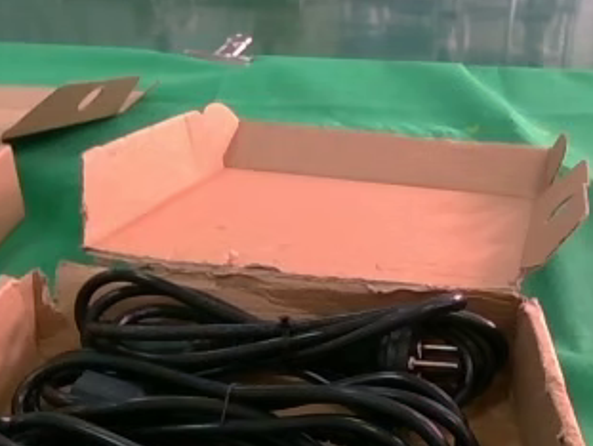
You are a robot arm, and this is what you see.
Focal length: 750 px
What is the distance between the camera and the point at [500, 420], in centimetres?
Roughly 31.7 centimetres.
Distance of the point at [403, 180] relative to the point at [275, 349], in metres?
Roughly 0.223 metres.
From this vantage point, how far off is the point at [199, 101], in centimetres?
Roughly 67.8 centimetres.
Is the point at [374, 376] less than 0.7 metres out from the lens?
Yes.
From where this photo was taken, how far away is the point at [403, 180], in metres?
Roughly 0.514 metres.
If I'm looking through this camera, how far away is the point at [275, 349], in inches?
Roughly 12.8 inches.
